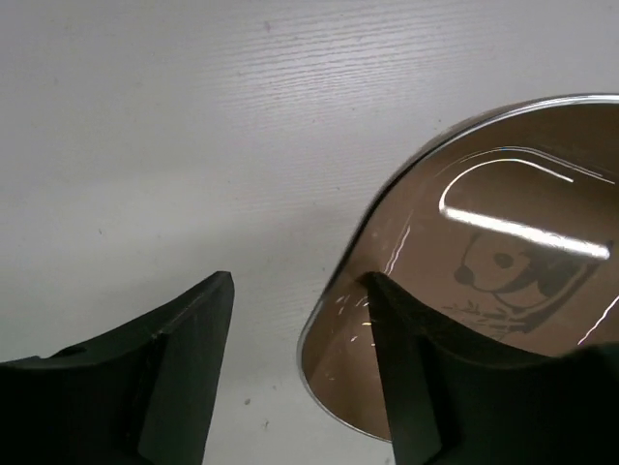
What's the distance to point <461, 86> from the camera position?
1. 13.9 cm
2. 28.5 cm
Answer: 2
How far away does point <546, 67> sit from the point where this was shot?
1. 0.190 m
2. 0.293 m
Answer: 2
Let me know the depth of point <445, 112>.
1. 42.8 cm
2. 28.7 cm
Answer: 2
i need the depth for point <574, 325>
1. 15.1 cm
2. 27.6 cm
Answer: 1
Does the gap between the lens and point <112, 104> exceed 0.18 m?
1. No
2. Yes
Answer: 2
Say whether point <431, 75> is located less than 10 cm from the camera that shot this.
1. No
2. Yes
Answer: 1
